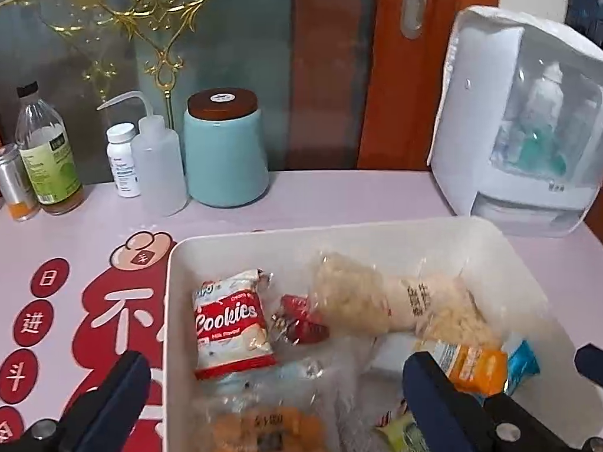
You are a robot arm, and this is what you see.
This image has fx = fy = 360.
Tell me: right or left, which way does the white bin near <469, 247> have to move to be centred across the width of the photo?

Left.

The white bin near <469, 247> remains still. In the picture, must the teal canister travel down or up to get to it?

Down.

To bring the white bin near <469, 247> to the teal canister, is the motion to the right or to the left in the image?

Left.

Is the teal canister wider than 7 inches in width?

No.

